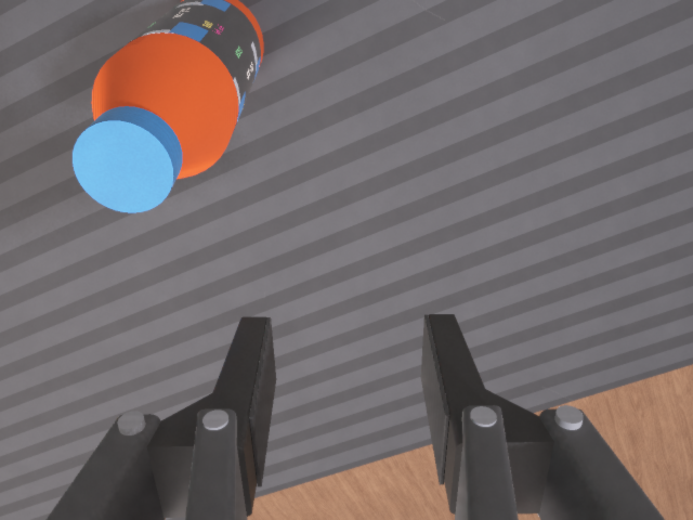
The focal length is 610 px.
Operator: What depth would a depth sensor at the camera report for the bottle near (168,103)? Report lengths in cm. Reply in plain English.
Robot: It's about 19.9 cm away.
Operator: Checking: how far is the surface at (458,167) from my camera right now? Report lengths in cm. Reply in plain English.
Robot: Approximately 36.1 cm.
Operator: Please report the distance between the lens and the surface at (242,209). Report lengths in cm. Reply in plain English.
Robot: Its depth is about 37.4 cm.
